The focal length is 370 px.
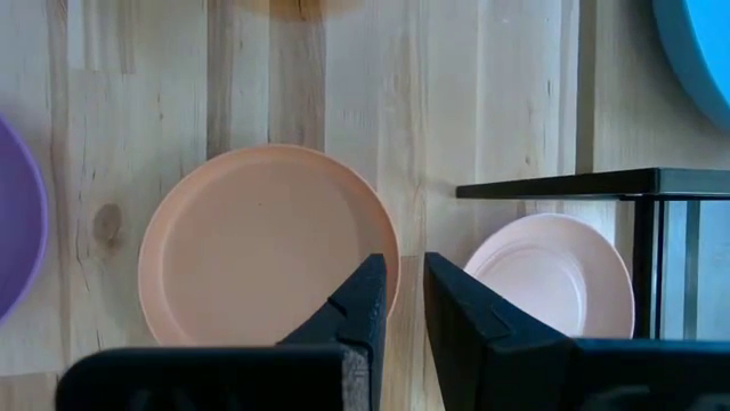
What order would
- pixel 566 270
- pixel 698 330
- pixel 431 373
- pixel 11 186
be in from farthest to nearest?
pixel 698 330 > pixel 566 270 > pixel 431 373 > pixel 11 186

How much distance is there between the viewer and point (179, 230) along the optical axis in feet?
0.885

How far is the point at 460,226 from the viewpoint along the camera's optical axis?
33.0 cm

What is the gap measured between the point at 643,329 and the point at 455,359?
0.404 metres

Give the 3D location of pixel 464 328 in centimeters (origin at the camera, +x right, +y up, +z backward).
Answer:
(1.8, -2.3, -7.1)

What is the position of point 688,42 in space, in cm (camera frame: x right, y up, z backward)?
(13.8, 7.2, -16.1)

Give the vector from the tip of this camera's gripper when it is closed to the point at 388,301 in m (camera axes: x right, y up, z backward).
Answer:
(0.002, -0.058, -0.187)

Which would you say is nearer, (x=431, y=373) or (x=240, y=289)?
(x=240, y=289)

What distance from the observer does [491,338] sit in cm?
6.1

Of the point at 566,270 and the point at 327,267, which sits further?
the point at 566,270

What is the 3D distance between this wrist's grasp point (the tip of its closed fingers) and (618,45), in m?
0.170

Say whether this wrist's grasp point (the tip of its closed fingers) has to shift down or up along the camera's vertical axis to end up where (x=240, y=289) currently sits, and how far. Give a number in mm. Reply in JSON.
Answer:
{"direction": "down", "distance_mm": 45}

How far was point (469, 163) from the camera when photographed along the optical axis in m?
0.330

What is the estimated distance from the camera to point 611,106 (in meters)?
0.186

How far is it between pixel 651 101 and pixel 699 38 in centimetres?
3.9

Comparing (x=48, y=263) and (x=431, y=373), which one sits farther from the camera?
(x=431, y=373)

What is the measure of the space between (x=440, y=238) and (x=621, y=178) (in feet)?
0.568

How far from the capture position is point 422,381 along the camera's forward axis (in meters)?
0.326

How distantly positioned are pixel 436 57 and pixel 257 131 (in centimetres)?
16.4

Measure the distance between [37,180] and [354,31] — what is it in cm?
24.1

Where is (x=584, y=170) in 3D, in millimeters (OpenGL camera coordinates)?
(109, 19, -190)

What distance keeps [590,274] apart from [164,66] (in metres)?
0.411

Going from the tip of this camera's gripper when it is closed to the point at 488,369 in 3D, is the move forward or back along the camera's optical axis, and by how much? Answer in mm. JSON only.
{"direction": "back", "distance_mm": 48}

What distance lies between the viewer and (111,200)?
25.9cm

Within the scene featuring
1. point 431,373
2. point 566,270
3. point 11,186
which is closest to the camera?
point 11,186

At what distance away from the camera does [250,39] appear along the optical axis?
28.0cm

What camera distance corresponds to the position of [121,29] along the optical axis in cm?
25.7
